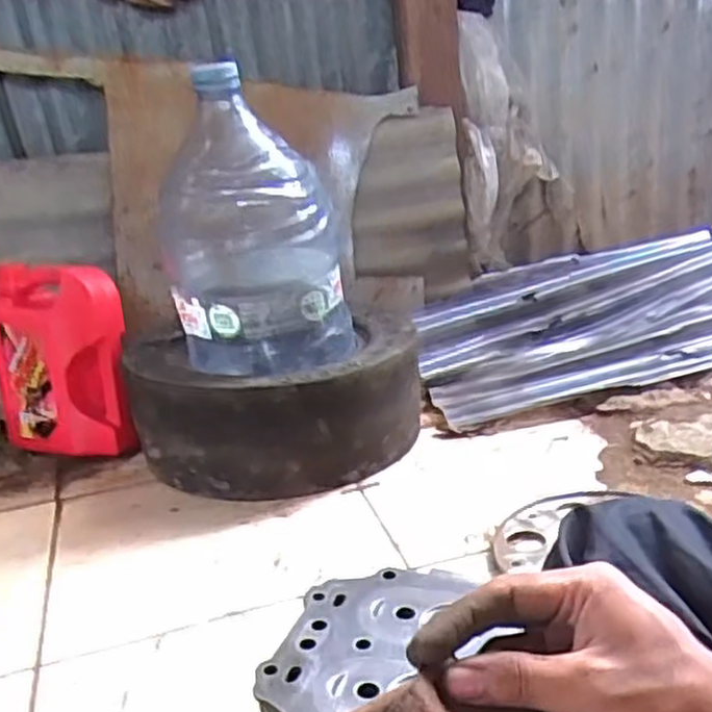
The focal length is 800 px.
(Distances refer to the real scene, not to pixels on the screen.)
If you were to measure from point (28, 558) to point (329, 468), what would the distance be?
39.6 centimetres

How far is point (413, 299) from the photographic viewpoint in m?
1.532

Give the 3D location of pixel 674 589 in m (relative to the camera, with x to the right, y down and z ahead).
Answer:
(0.194, 0.143, 0.451)

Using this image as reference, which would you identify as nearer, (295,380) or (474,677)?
(474,677)

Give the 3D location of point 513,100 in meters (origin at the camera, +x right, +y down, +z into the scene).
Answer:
(0.328, -0.501, 1.684)

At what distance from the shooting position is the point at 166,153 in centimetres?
139.7

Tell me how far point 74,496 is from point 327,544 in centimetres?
42.2

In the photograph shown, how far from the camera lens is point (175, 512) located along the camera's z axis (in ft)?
3.701

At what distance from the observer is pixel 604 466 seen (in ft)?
3.760

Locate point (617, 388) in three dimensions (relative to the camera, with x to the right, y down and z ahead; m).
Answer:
(0.461, 0.060, 1.359)

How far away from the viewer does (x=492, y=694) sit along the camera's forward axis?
31.6 cm

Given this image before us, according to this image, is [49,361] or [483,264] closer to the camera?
[49,361]

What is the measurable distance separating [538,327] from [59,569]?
0.977 m

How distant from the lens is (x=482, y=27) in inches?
62.99

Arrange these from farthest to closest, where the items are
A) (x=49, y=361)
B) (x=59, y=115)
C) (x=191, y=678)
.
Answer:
1. (x=59, y=115)
2. (x=49, y=361)
3. (x=191, y=678)

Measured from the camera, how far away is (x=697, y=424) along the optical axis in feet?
3.902

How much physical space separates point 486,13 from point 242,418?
3.195ft

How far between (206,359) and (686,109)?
1.231m

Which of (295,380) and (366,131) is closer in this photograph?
(295,380)

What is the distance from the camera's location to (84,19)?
142.8 cm

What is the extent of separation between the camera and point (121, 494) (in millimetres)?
1202

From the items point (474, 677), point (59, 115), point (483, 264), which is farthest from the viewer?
point (483, 264)

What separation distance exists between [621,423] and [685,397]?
0.152m
